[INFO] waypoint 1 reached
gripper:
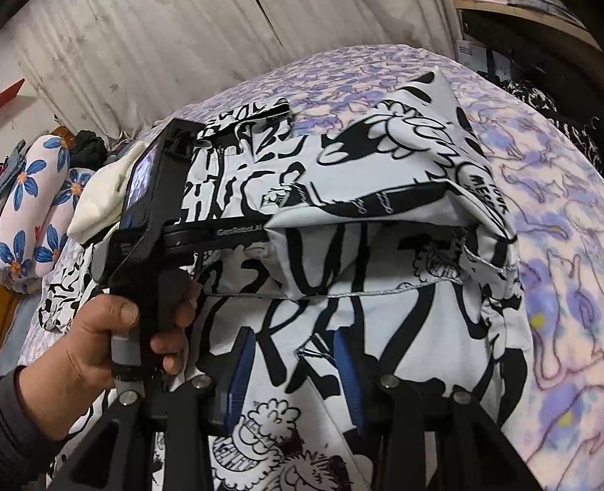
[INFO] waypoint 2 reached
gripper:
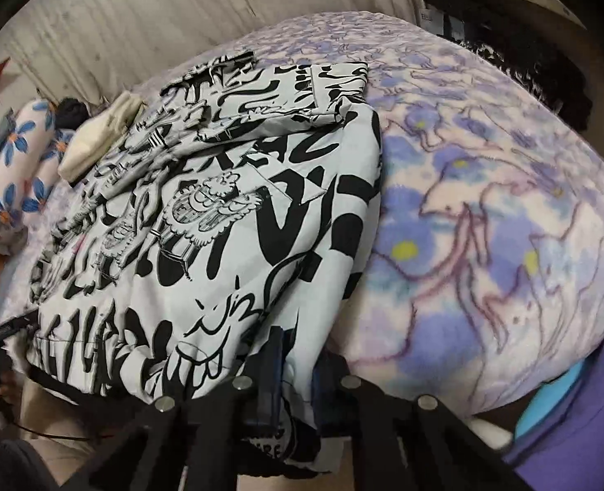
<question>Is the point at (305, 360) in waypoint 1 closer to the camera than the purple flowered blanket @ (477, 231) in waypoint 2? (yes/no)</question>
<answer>no</answer>
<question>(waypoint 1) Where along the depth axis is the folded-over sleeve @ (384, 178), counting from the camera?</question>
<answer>14.3 cm</answer>
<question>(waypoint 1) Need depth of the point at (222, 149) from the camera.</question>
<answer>46.6 cm</answer>
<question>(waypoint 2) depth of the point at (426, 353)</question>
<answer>10.3 cm</answer>
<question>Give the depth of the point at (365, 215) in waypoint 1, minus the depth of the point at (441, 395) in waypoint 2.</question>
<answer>4.7 cm</answer>
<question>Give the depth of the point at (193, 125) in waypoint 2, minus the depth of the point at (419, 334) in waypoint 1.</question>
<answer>18.1 cm</answer>
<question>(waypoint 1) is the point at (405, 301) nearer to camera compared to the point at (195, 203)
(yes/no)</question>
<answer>yes</answer>
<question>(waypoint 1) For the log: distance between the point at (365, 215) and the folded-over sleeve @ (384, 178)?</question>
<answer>2.7 cm</answer>
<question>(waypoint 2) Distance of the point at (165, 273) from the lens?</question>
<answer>16.3 cm</answer>
